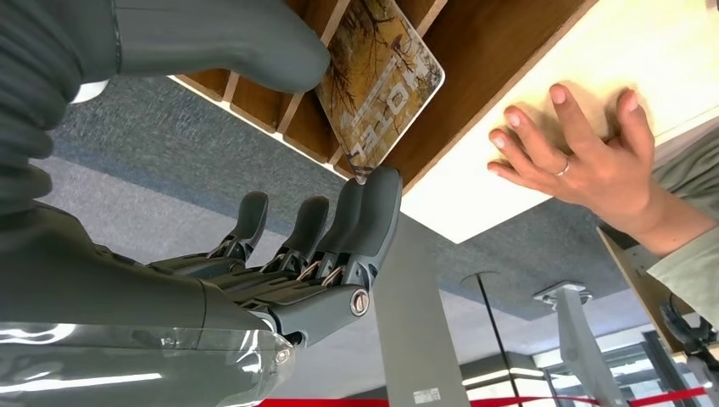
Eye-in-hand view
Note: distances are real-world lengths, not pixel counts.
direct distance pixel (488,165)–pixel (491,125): 2.1 inches
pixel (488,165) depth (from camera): 15.1 inches
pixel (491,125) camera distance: 13.6 inches
